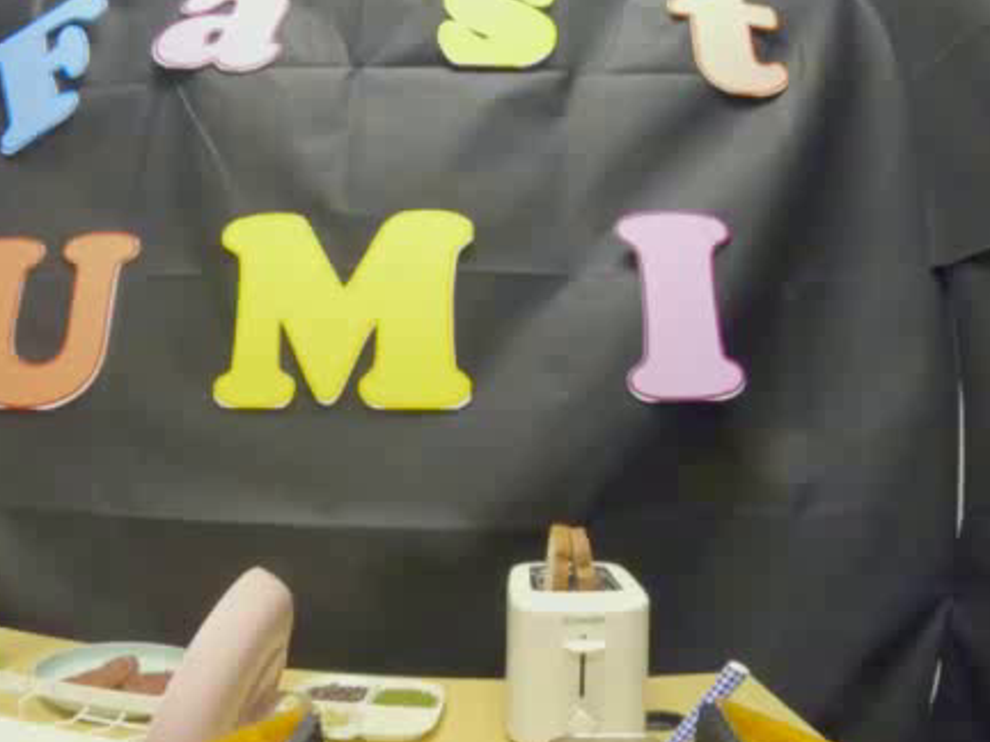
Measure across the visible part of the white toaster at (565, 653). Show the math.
Real size ≈ 12.0 cm
Opposite edges: (507, 653), (647, 653)
Size in pixels = 647 - 507 = 140 px
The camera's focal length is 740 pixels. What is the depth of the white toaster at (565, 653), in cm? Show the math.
Distance from the camera = focal length × real size / size in pixels = 740 × 12.0 / 140 = 63.4 cm
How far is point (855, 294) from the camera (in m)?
0.993
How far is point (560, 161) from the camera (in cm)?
102.0
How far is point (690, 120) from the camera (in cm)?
103.8
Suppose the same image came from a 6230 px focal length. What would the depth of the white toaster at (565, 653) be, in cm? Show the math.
Distance from the camera = focal length × real size / size in pixels = 6230 × 12.0 / 140 = 534.0 cm
